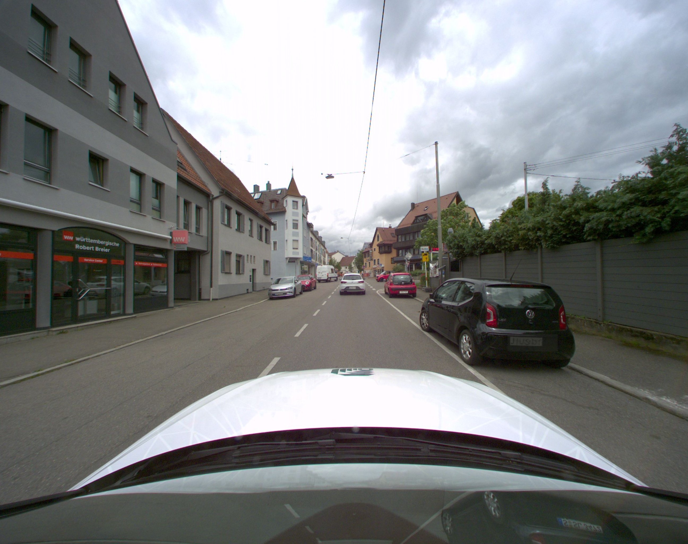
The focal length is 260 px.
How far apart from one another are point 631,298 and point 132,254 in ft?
48.8

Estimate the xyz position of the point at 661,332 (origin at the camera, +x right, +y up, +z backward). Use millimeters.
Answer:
(5690, -1112, -4677)

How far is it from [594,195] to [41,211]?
14217 mm

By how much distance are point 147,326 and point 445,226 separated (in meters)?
18.9

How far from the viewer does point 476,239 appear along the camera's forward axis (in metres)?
10.9

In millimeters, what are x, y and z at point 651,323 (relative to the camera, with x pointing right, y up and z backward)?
(5749, -1001, -4895)

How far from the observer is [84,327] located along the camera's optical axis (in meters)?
7.89

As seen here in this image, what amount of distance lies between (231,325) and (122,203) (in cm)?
639

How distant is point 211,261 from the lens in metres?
15.9

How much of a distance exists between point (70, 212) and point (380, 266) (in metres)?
44.2

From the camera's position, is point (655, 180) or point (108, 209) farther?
point (108, 209)

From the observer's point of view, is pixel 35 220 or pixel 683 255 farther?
pixel 35 220

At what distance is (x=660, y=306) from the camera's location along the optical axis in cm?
474

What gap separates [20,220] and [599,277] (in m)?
14.1

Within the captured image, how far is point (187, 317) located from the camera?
9925 millimetres

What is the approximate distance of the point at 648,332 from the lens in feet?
15.9

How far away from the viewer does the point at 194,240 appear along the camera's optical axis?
14.7 m

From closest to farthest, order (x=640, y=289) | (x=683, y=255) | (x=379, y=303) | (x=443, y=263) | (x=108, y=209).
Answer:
(x=683, y=255)
(x=640, y=289)
(x=108, y=209)
(x=379, y=303)
(x=443, y=263)

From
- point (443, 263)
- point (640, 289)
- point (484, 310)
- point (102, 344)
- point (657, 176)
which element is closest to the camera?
point (484, 310)

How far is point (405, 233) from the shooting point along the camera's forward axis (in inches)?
1957

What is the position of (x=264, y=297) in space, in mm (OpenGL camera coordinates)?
(-5934, -1845, -18052)

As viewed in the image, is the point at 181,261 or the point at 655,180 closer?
the point at 655,180

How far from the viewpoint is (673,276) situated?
4544 mm
